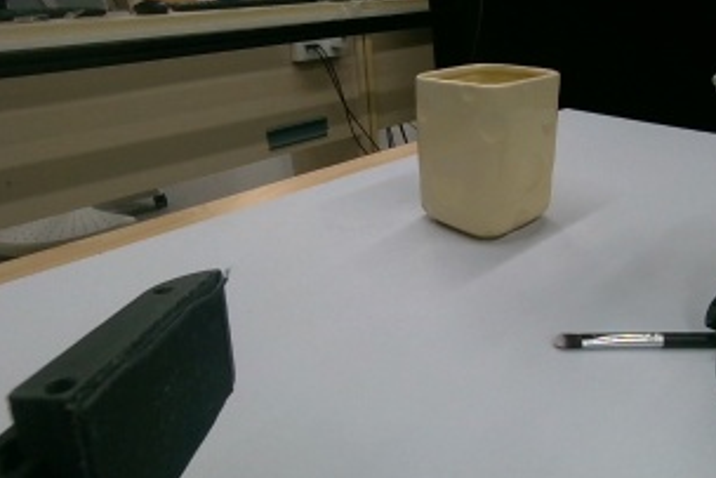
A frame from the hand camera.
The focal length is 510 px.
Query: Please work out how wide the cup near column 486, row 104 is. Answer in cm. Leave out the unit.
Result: 9.8
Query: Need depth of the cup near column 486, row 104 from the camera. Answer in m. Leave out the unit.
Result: 0.318
